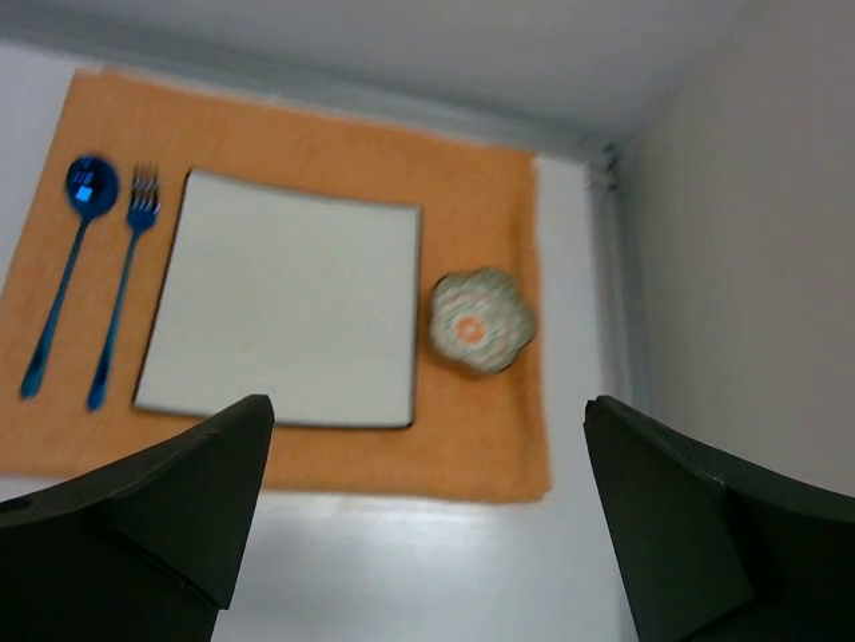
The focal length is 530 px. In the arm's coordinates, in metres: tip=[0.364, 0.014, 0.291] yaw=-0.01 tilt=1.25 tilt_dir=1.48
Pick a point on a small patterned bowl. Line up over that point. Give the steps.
Small patterned bowl: at (482, 321)
Going straight down, the gripper lands at: (346, 490)
Offset right in the picture ~ 0.121 m
Offset up in the picture ~ 0.154 m
Picture right, in the arm's axes = (cos(yaw), sin(yaw)) = (cos(-0.01), sin(-0.01)) = (1.000, -0.010)
Picture up, in the arm's axes = (-sin(yaw), cos(yaw)) = (0.010, 1.000)
Move = offset right * picture right + offset up * picture up = 0.121 * (1.000, -0.010) + 0.154 * (0.010, 1.000) = (0.123, 0.153) m
Goal = tip + move = (0.364, 0.014) + (0.123, 0.153) = (0.487, 0.167) m
Length of the move = sqrt(0.123**2 + 0.153**2) = 0.196 m
Lined up to begin with (within 0.02 m)? 0.196 >= 0.02, so no
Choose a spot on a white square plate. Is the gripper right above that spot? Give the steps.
White square plate: at (289, 300)
Going straight down, the gripper lands at: (346, 490)
Offset right in the picture ~ -0.057 m
Offset up in the picture ~ 0.158 m
Picture right, in the arm's axes = (cos(yaw), sin(yaw)) = (cos(-0.01), sin(-0.01)) = (1.000, -0.010)
Picture up, in the arm's axes = (-sin(yaw), cos(yaw)) = (0.010, 1.000)
Move = offset right * picture right + offset up * picture up = -0.057 * (1.000, -0.010) + 0.158 * (0.010, 1.000) = (-0.055, 0.159) m
Goal = tip + move = (0.364, 0.014) + (-0.055, 0.159) = (0.309, 0.173) m
Length of the move = sqrt((-0.055)**2 + 0.159**2) = 0.168 m
Lined up (within 0.02 m)? 0.168 >= 0.02, so no
